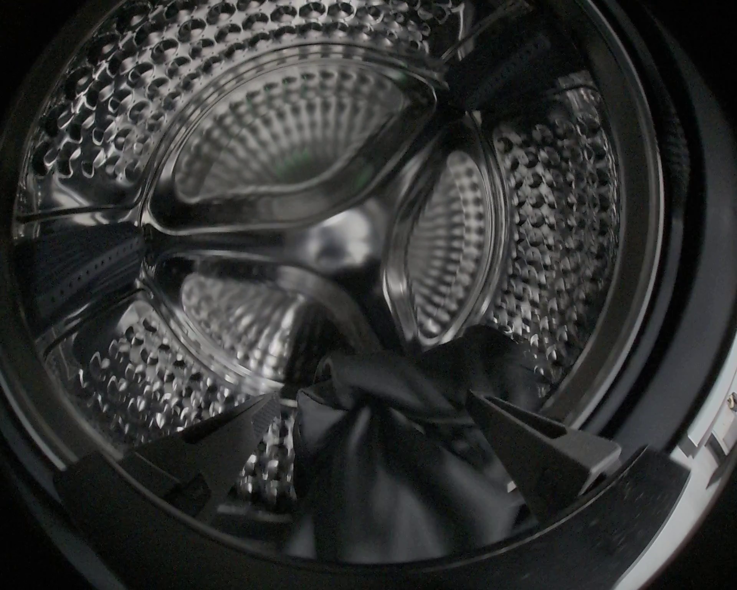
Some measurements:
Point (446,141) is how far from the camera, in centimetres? 21.1 cm
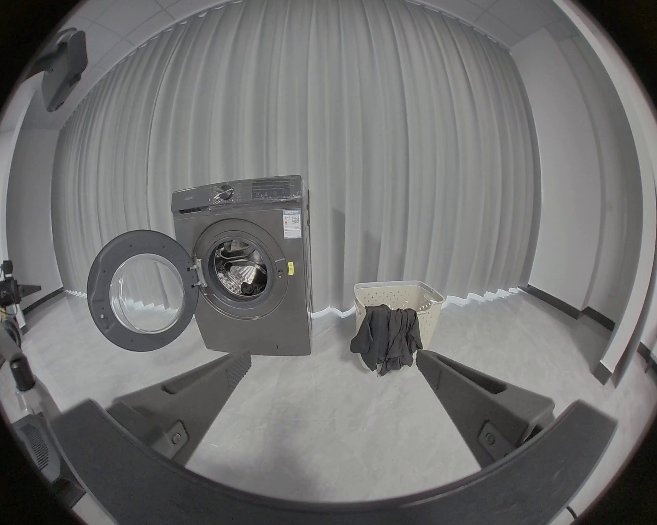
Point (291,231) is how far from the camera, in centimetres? 67.0 cm
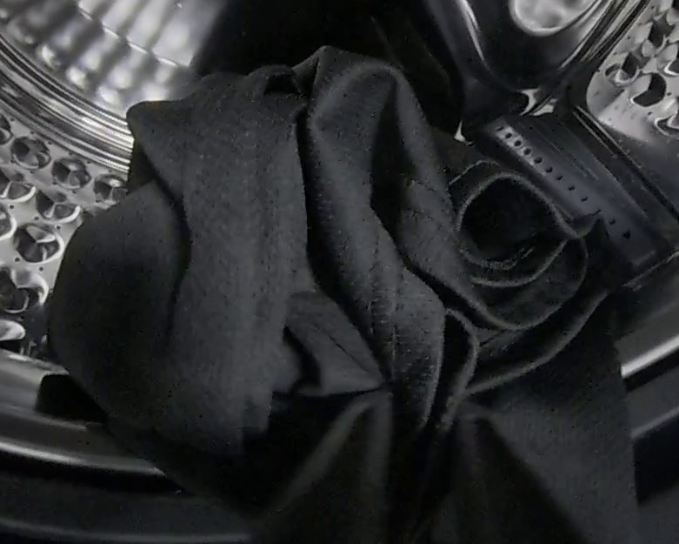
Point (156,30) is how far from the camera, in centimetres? 23.6 cm
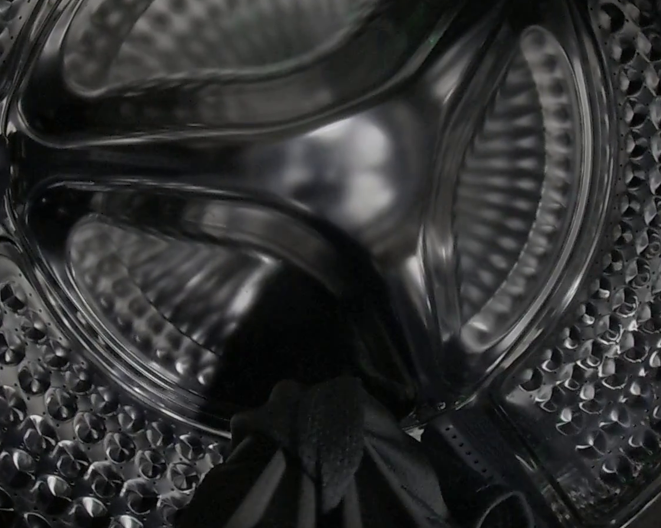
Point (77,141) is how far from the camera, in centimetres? 17.0 cm
